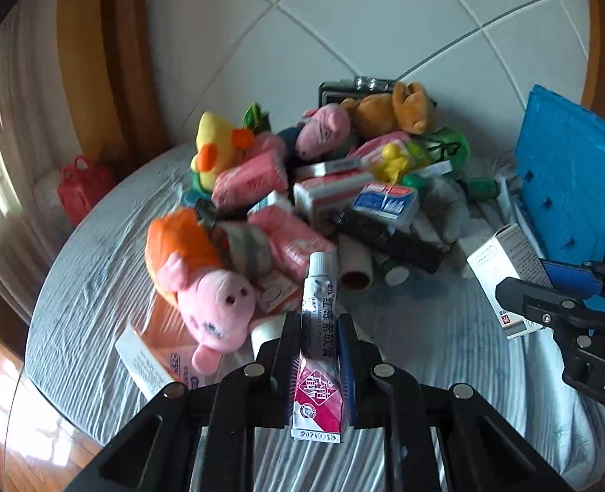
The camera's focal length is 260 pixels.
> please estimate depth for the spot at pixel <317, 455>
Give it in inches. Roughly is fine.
8 inches, roughly.
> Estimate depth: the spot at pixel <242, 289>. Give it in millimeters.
The camera is 242 millimeters from the spot at pixel <242, 289>.
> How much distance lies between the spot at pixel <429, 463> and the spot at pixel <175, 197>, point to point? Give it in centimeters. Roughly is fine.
~63 centimeters
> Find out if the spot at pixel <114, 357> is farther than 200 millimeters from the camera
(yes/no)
Yes.
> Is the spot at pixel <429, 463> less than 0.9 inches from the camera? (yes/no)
No.
